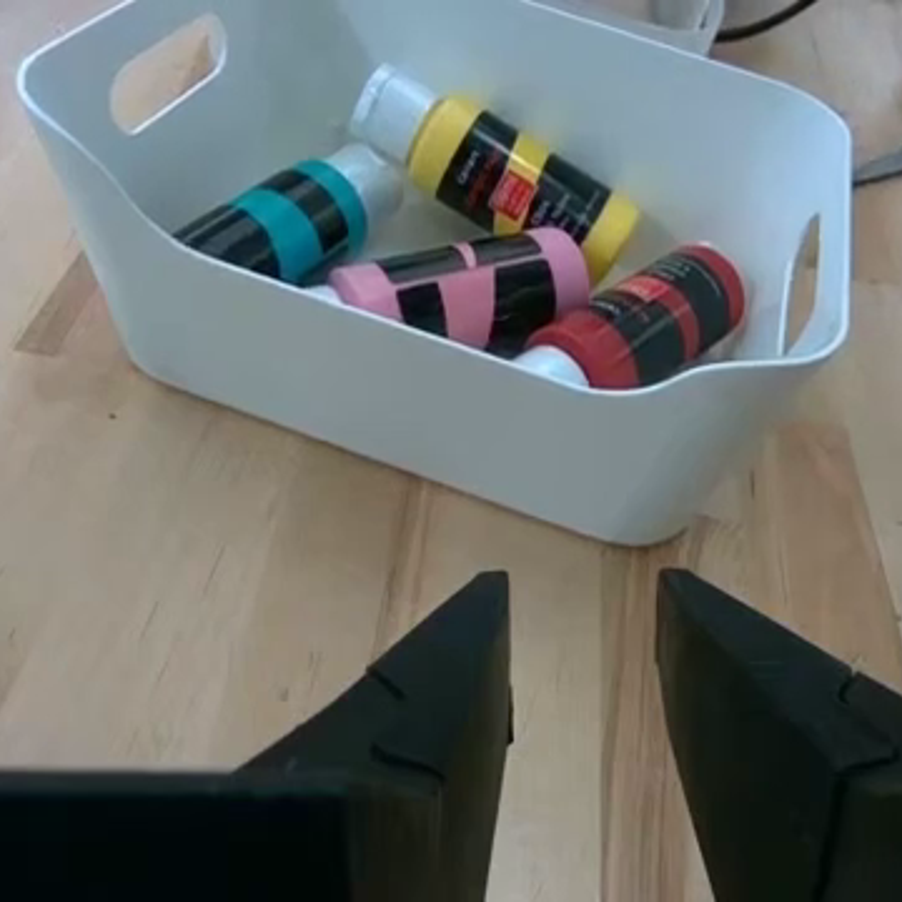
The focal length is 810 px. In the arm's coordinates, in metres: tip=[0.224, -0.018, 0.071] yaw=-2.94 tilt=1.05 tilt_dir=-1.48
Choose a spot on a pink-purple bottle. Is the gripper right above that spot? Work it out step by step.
Pink-purple bottle: pixel (477, 291)
Going straight down, the gripper lands at: (489, 802)
Gap right in the image ≈ -0.012 m
Gap up in the image ≈ 0.128 m
Image right, in the arm's axes = (cos(yaw), sin(yaw)) = (cos(-2.94), sin(-2.94)) = (-0.980, -0.200)
Image up, in the arm's axes = (-sin(yaw), cos(yaw)) = (0.200, -0.980)
Move = gap right × image right + gap up × image up = -0.012 × (-0.980, -0.200) + 0.128 × (0.200, -0.980) = (0.037, -0.123) m
New position = tip + move = (0.224, -0.018) + (0.037, -0.123) = (0.261, -0.141) m
Length of the move = √(0.037² + (-0.123)²) = 0.128 m
Lined up (within 0.02 m)? 0.128 ≥ 0.02, so no
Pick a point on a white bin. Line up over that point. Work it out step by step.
White bin: pixel (695, 134)
Going straight down, the gripper lands at: (489, 802)
Gap right in the image ≈ 0.055 m
Gap up in the image ≈ 0.192 m
Image right, in the arm's axes = (cos(yaw), sin(yaw)) = (cos(-2.94), sin(-2.94)) = (-0.980, -0.200)
Image up, in the arm's axes = (-sin(yaw), cos(yaw)) = (0.200, -0.980)
Move = gap right × image right + gap up × image up = 0.055 × (-0.980, -0.200) + 0.192 × (0.200, -0.980) = (-0.015, -0.199) m
New position = tip + move = (0.224, -0.018) + (-0.015, -0.199) = (0.209, -0.217) m
Length of the move = √((-0.015)² + (-0.199)²) = 0.200 m
Lined up to begin with (within 0.02 m)? 0.200 ≥ 0.02, so no
